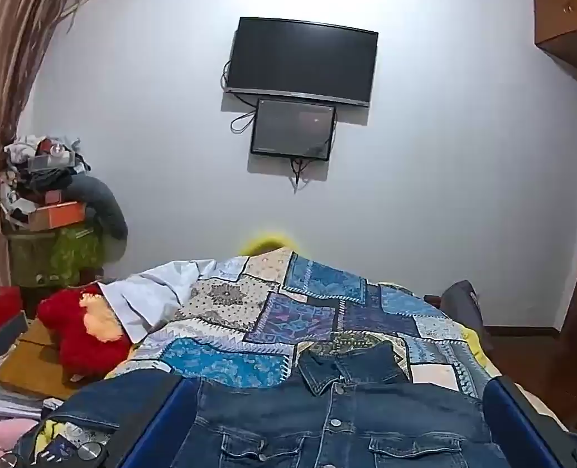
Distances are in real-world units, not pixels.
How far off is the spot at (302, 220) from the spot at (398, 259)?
0.60 m
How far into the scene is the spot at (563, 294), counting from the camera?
1.93 m
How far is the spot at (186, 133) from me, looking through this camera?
1.77 m
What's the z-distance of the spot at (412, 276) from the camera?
1.92 m
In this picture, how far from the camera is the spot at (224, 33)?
1.66 m
